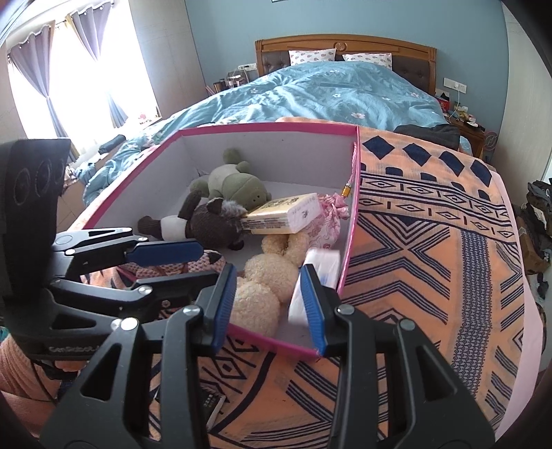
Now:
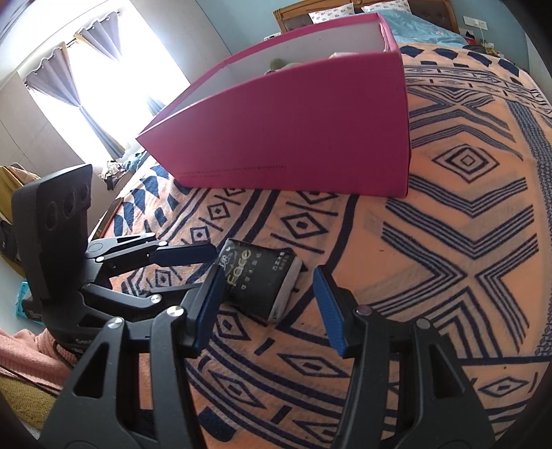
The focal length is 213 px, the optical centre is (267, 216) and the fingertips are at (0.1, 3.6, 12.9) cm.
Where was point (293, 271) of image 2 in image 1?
[219, 404]
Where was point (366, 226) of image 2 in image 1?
[276, 381]
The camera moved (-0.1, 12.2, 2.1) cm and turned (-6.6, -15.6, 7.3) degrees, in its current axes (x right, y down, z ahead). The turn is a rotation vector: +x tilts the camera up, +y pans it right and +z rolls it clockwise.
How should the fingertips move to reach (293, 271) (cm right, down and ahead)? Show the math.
Match in image 1: (219, 404)
Lens distortion: too large to triangulate
Depth ≈ 13.3 cm
Right of the camera = (x - centre x) × depth / focal length = (293 - 267) × 13.3 / 213 = 1.6 cm
Down from the camera = (y - centre y) × depth / focal length = (271 - 216) × 13.3 / 213 = 3.4 cm
From the fingertips = (right, down, depth) - fingertips = (1.6, 3.4, 13.3) - (0.1, 3.6, 12.9) = (1.5, -0.2, 0.4) cm
Would the fingertips close on that exact spot? yes
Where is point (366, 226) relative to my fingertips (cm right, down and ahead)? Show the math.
Match in image 1: (276, 381)
Lens distortion: too large to triangulate
Depth ≈ 13.7 cm
Right of the camera ≈ 6.9 cm
Down from the camera ≈ 0.7 cm
From the fingertips = (right, down, depth) - fingertips = (6.9, 0.7, 13.7) - (0.1, 3.6, 12.9) = (6.8, -2.9, 0.8) cm
Would the fingertips close on that exact spot? no
